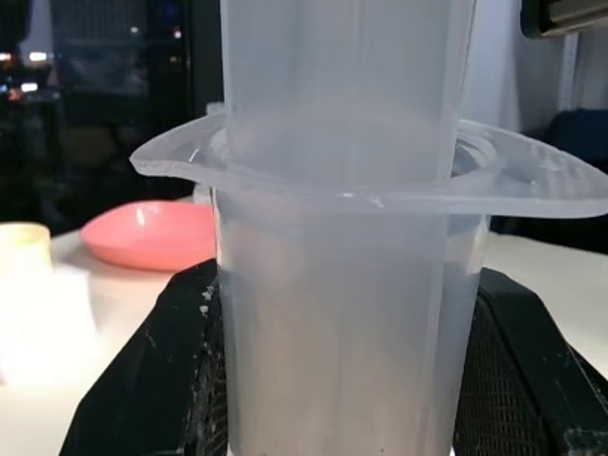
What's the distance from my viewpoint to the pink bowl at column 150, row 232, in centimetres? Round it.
approx. 65 cm
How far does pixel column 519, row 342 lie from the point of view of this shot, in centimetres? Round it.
approx. 7 cm
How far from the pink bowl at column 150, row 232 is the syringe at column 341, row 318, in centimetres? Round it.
approx. 61 cm
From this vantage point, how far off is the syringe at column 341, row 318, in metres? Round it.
approx. 0.07 m
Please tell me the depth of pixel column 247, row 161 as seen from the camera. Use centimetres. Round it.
approx. 7 cm
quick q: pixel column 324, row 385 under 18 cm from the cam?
yes
